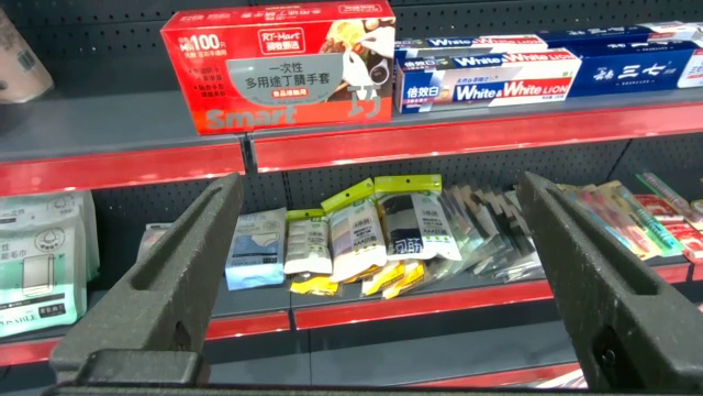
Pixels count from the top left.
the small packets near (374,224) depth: 751 millimetres.
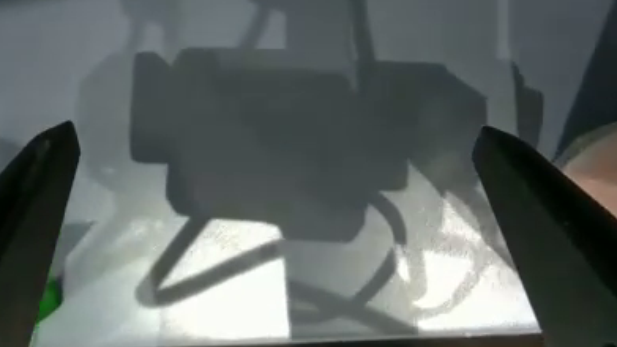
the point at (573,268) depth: 95 millimetres.
